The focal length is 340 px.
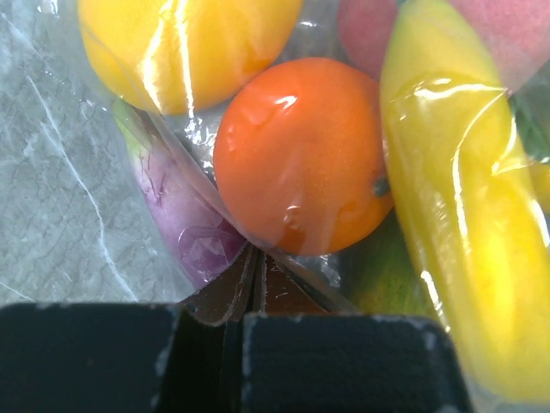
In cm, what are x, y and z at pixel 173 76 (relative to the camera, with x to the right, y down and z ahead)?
(-3.4, -4.5, 11.4)

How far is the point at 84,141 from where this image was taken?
0.563 ft

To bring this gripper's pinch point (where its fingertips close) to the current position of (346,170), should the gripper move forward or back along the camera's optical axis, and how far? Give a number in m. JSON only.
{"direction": "back", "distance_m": 0.041}

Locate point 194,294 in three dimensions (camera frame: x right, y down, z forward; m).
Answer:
(-0.020, 0.022, 0.087)

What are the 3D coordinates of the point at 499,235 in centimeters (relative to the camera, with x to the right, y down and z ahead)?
(6.0, 0.7, 8.9)

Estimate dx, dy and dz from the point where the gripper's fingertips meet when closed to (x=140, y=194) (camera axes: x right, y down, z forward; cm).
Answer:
(-6.5, -2.5, 2.9)

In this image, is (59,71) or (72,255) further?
(72,255)

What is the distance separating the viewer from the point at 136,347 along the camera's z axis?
3.1cm

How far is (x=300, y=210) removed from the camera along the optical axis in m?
0.11

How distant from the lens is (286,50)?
11.9cm

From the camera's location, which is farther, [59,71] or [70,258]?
[70,258]

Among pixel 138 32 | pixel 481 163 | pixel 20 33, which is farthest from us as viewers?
pixel 20 33

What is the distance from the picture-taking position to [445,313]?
0.332 ft

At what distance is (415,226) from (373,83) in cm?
4.7

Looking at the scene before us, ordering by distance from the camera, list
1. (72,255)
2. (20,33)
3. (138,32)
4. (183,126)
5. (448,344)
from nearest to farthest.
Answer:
(448,344)
(138,32)
(183,126)
(20,33)
(72,255)

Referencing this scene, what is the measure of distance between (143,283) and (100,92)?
104 millimetres

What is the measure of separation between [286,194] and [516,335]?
0.08 metres

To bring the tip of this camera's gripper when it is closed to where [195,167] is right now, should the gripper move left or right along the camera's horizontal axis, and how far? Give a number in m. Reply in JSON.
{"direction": "left", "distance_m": 0.026}

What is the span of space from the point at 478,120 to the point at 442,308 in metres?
0.06

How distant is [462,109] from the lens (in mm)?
86

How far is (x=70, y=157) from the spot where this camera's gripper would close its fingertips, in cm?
11.2

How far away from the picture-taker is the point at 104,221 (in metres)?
0.18

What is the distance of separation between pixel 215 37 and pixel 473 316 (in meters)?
0.12

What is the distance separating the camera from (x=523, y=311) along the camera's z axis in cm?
9.3

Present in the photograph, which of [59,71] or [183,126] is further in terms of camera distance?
[59,71]

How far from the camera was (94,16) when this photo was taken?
10.8 cm

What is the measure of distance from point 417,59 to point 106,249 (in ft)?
0.57
